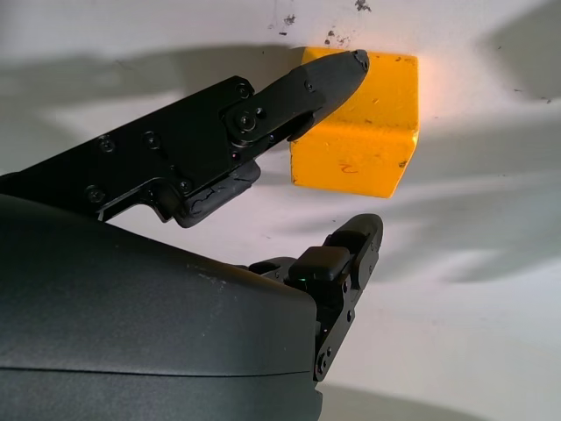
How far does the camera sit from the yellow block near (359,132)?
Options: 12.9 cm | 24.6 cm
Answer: 12.9 cm
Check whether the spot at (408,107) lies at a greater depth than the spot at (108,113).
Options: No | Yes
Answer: No
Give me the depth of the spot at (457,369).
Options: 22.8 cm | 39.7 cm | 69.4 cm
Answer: 69.4 cm
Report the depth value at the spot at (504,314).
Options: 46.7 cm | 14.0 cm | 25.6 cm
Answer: 46.7 cm
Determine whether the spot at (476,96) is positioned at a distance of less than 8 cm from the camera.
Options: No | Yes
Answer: No
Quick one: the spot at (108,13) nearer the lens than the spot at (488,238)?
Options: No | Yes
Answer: Yes
